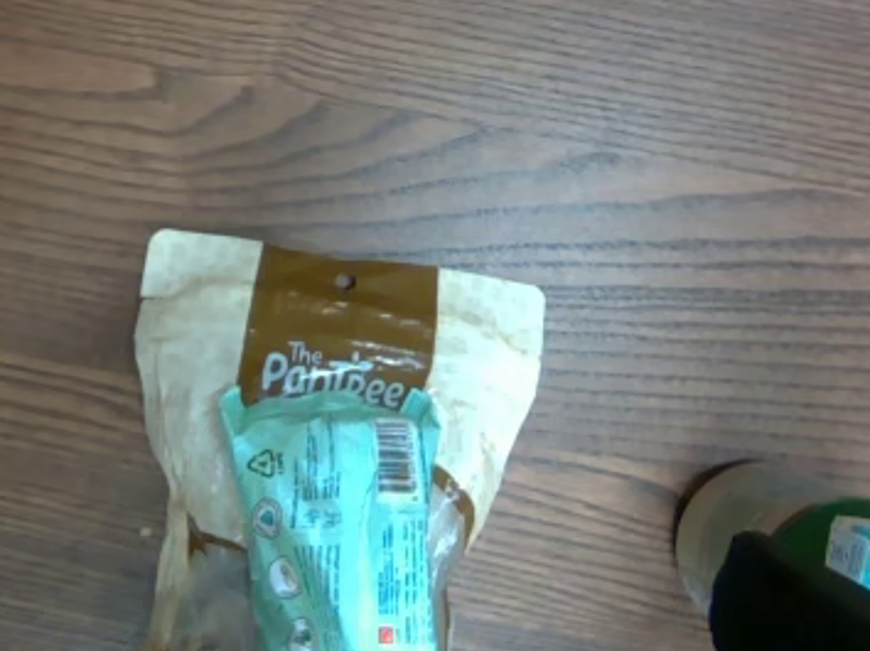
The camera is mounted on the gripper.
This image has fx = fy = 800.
Euclidean distance, fingertips → the bag located at x=345, y=335? Reply in plain English.
20cm in a straight line.
Euclidean distance, fingertips → the teal packet located at x=333, y=531? Reply in plain English.
17cm in a straight line.
